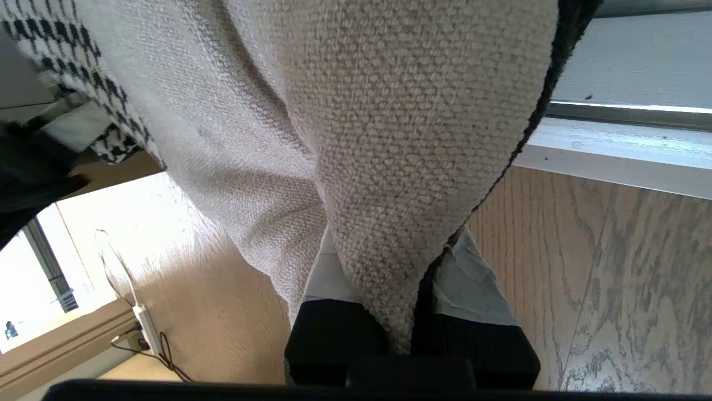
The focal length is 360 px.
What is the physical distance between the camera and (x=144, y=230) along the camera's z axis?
37.18 inches

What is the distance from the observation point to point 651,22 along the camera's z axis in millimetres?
139

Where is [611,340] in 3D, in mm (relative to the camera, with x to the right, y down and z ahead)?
(191, 104, 268)

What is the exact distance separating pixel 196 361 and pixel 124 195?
1.811 ft

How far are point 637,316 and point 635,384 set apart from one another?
0.06 m

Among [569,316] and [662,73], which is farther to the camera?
[569,316]

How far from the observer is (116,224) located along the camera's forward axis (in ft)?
3.63

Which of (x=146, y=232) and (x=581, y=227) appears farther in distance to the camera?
(x=146, y=232)

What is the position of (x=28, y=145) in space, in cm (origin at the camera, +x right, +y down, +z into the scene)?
(-27.5, -4.8, 29.2)

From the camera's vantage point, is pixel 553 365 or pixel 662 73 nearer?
pixel 662 73

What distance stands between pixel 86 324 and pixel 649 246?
168.7 centimetres

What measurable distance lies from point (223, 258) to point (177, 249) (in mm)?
230

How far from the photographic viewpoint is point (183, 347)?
1.14 m

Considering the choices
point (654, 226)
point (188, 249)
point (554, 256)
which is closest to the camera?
point (654, 226)

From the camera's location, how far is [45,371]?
1194 mm

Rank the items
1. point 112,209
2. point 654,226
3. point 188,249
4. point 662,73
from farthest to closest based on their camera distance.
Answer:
1. point 112,209
2. point 188,249
3. point 654,226
4. point 662,73

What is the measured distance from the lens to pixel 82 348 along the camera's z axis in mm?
1259

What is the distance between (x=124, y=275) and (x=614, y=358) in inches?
58.57

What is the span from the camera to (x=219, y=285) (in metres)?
0.75

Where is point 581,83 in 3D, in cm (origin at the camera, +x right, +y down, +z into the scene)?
(10.1, -5.4, 16.1)

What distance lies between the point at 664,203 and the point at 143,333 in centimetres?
153.5

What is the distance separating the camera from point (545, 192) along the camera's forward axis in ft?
0.85

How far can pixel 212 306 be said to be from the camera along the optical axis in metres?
0.83
